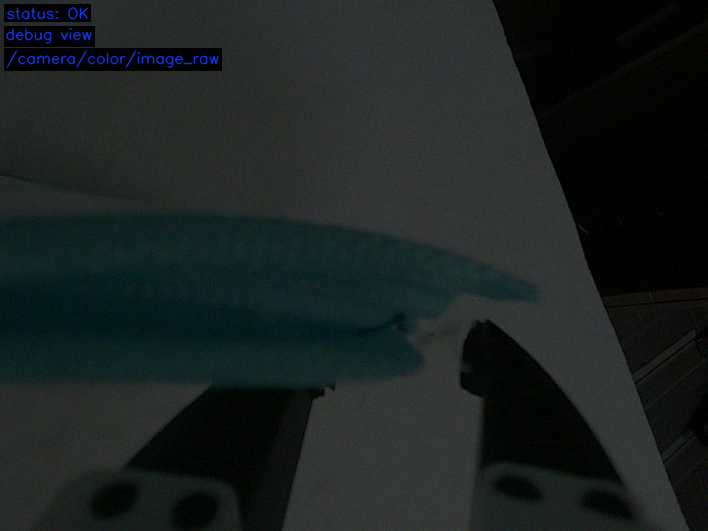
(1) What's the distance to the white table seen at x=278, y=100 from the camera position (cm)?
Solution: The camera is 29.7 centimeters from the white table seen at x=278, y=100.
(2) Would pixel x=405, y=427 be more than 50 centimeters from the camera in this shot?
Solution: No.
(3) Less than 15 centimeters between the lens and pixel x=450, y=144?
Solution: No.
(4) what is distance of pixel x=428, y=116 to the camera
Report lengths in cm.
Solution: Its depth is about 34.5 centimeters.
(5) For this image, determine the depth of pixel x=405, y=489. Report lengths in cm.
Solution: About 29.3 centimeters.
